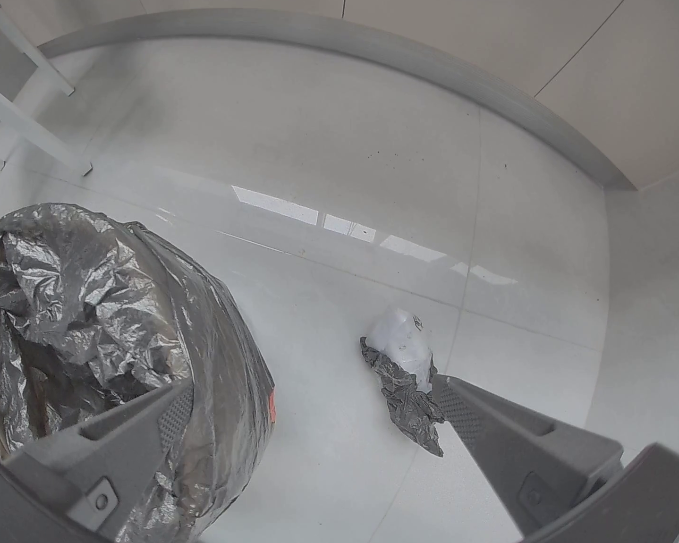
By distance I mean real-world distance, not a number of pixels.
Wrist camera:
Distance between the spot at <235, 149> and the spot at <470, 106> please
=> ~50 centimetres.
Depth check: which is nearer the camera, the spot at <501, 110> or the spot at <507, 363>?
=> The spot at <507, 363>.
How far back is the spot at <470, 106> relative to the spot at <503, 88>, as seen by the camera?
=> ~7 centimetres.
